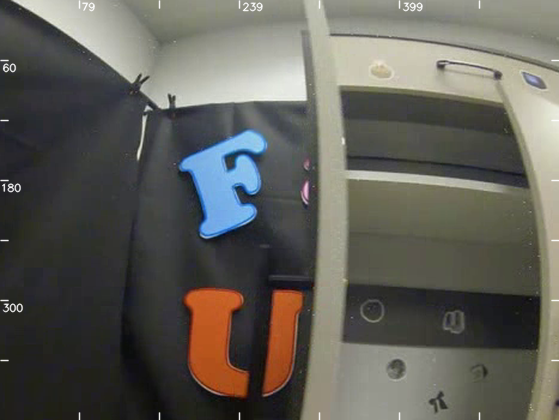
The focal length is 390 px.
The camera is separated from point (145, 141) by one hundred twelve centimetres.
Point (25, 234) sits sixty-five centimetres from the camera.
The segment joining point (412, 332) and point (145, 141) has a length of ninety-four centimetres.
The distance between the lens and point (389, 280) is sixty-five centimetres.
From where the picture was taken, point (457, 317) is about sixty-two centimetres away.
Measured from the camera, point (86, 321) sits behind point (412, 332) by fourteen centimetres.
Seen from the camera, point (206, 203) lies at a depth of one hundred three centimetres.
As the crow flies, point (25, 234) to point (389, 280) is seventy-one centimetres.
